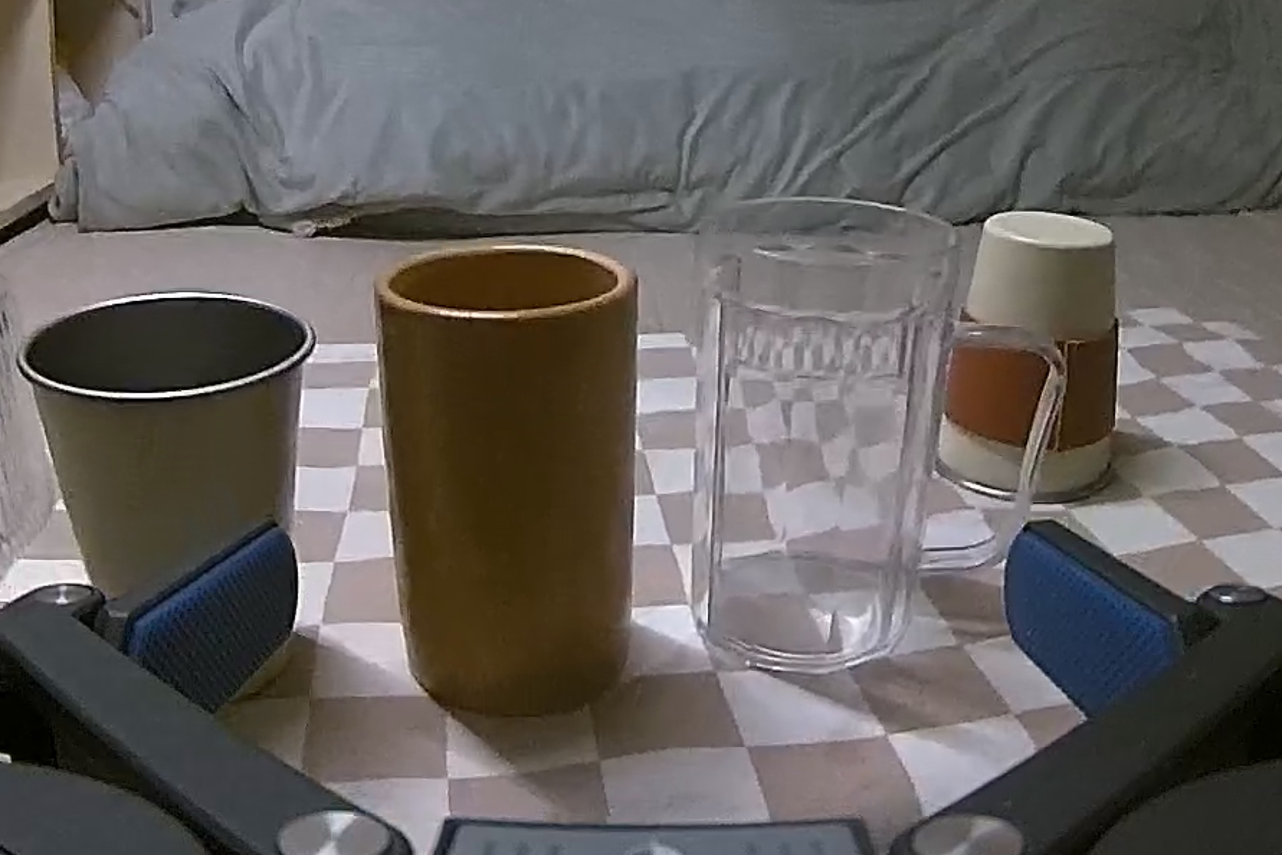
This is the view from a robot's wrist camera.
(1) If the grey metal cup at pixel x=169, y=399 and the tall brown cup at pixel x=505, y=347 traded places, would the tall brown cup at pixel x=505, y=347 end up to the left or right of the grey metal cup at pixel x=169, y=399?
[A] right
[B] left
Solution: [B] left
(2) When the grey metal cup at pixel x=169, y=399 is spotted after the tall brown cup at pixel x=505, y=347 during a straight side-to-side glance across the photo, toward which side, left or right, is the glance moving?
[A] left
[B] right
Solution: [A] left
